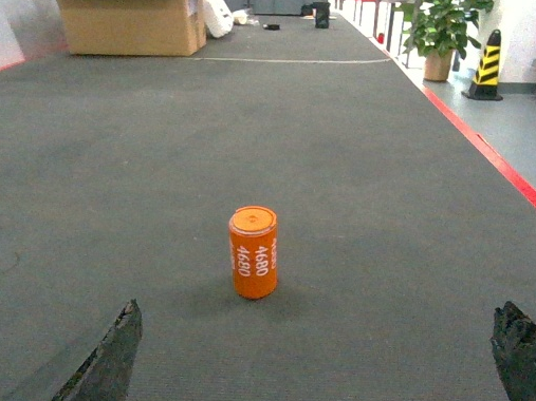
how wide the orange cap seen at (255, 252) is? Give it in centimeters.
4.1 cm

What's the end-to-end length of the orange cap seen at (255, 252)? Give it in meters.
0.089 m

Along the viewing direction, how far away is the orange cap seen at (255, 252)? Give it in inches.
15.0 in

